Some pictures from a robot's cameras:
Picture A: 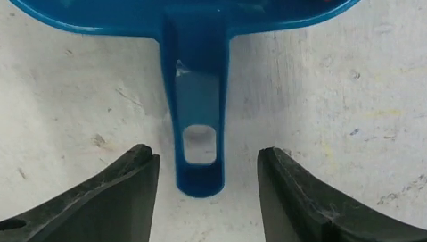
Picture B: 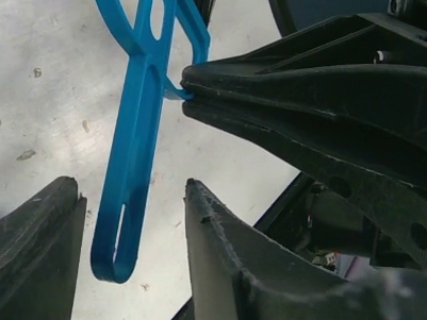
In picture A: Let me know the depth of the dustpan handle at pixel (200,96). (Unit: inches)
Depth: 5.3 inches.
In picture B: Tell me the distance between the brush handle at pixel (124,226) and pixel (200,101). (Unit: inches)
My estimate is 3.0 inches.
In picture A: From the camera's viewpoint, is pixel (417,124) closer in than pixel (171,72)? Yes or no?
no
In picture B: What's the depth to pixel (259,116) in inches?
The camera is 7.4 inches from pixel (259,116).
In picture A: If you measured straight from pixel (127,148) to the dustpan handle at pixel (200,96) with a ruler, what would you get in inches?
I'd say 2.1 inches.
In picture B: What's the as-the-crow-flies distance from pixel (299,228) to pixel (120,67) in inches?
It's about 10.2 inches.
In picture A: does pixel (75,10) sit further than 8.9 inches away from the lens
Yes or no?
no
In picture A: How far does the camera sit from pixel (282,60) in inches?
I'd say 5.8 inches.
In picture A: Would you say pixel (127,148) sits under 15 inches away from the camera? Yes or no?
yes
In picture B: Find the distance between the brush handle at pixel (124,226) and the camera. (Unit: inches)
Depth: 5.8 inches.
